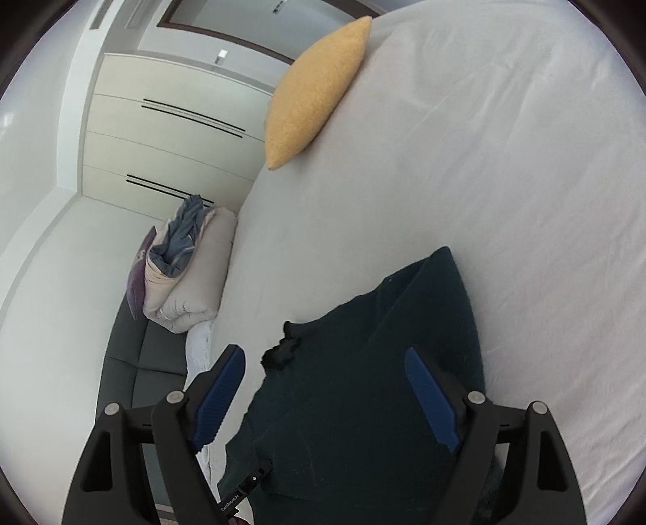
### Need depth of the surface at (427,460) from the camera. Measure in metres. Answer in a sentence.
That's 0.113 m.

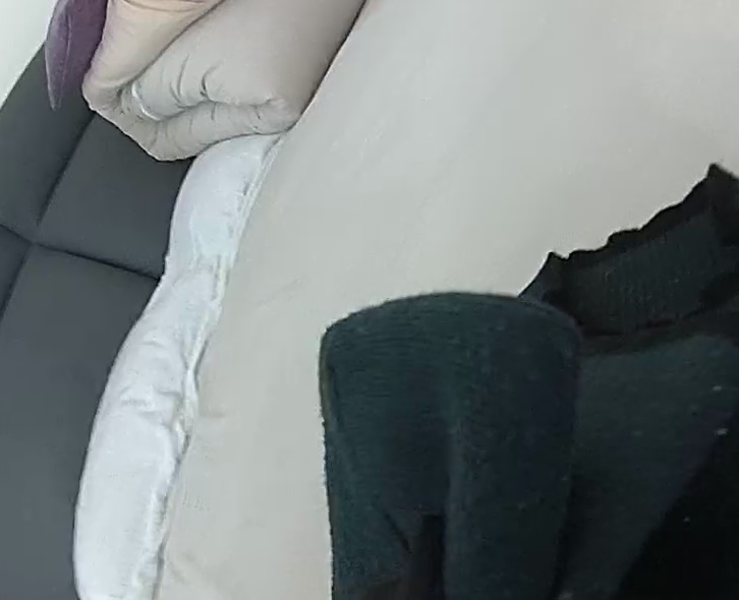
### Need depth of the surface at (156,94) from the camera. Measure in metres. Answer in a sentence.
That's 1.123 m.

